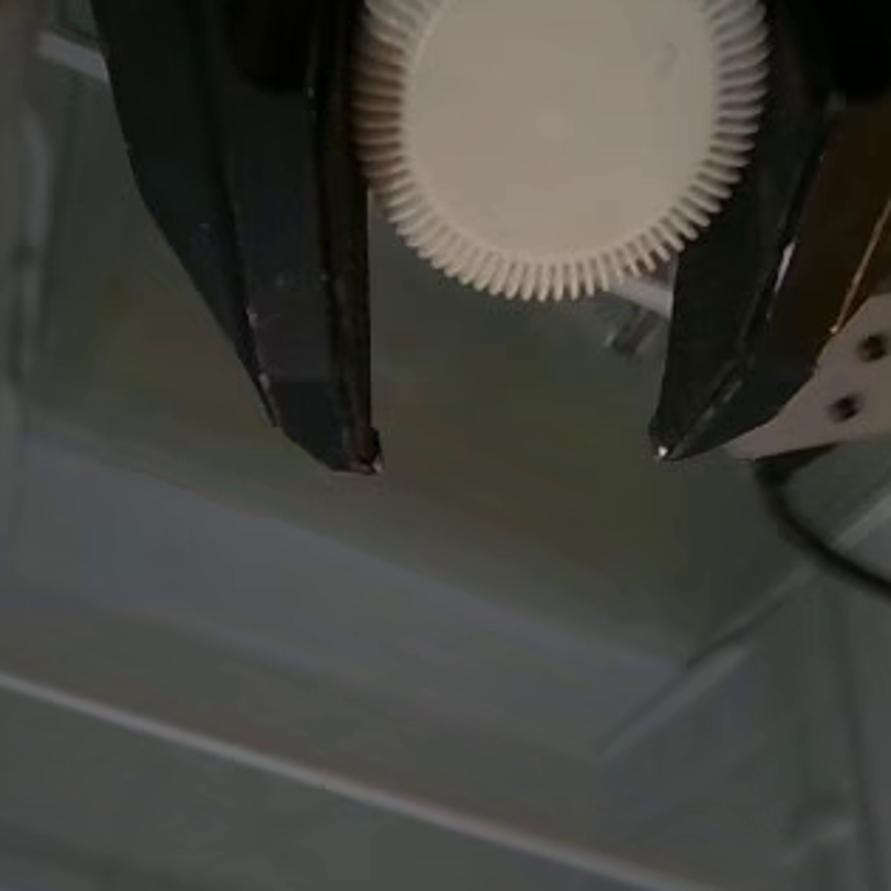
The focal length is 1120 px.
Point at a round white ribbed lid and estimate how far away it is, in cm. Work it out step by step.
Position in the image: (564, 41)
Edge pixels: (354, 91), (762, 91)
Apparent span = 762 - 354 = 408 px
Physical span ~ 2.8 cm
Distance from the camera = focal length * physical span / apparent span = 1120 * 2.8 / 408 = 7.7 cm
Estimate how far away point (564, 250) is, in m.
0.085
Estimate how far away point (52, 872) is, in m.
0.604
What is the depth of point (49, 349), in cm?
54.2
